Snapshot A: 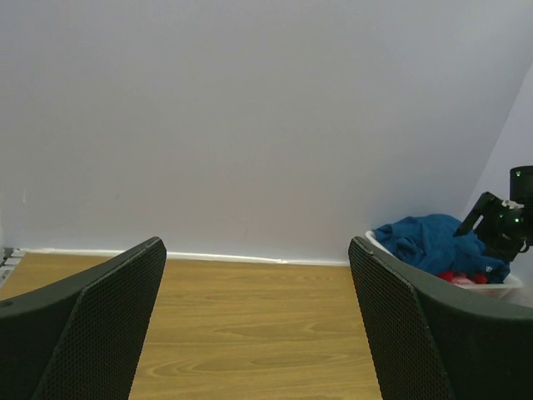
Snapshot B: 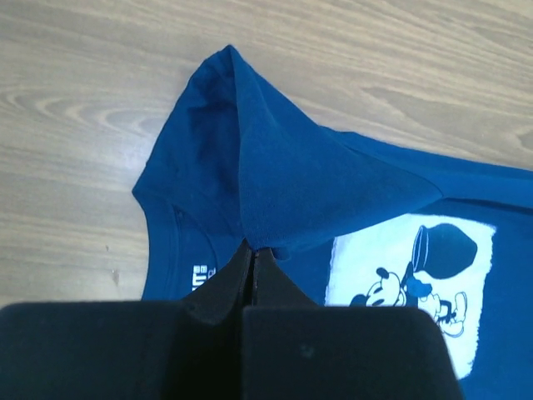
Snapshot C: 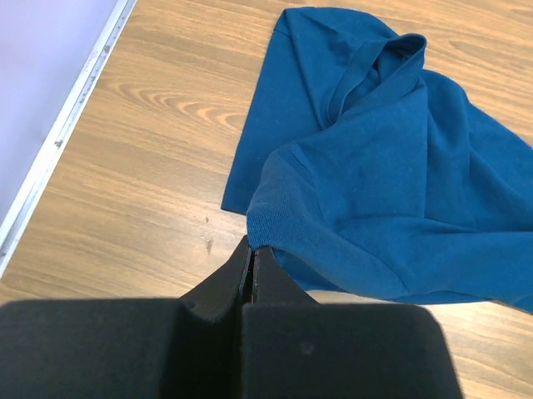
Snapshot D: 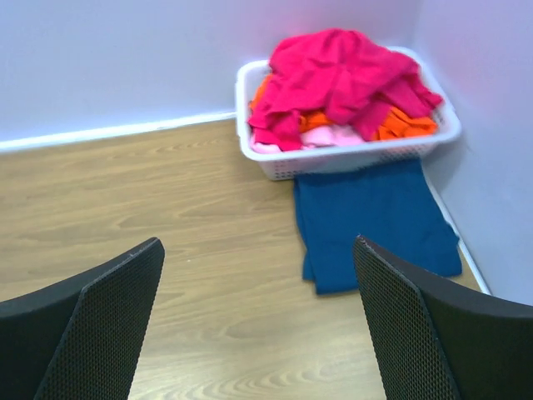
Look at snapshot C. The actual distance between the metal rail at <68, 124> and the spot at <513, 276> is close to 452 mm.
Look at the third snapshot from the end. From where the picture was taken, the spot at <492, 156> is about 346 mm away.
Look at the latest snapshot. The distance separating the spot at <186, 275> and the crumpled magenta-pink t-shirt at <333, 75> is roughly 382 mm.
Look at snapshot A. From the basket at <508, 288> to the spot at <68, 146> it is 1050 mm.
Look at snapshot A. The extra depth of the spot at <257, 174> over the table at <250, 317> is 136 mm.
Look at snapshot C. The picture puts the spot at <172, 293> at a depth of 302 mm.
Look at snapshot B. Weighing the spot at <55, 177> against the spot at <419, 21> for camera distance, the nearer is the spot at <55, 177>.
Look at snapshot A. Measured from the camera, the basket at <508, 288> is 794 mm away.
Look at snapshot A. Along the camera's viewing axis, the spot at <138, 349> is 120 mm out.
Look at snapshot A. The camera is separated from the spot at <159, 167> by 703 mm.
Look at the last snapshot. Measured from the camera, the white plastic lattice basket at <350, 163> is 549 mm away.
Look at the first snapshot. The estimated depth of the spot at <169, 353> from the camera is 512 mm.
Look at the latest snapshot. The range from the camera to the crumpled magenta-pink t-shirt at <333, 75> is 497 mm.
